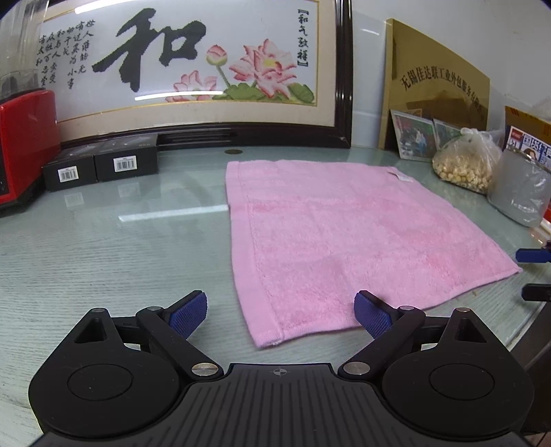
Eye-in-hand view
Which has more distance from the camera: the spot at pixel (116, 207) or the spot at pixel (260, 342)? Answer in a sentence.

It's the spot at pixel (116, 207).

Can you see whether the pink towel at (331, 241) or the spot at pixel (479, 176) is farther from the camera? Answer in a sentence.

The farther one is the spot at pixel (479, 176).

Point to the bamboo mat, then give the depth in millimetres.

I can't answer that: there isn't a bamboo mat in the photo.

Say the depth of the spot at pixel (103, 63). (in millimetres) Answer in a sentence.

The spot at pixel (103, 63) sits about 343 mm away.

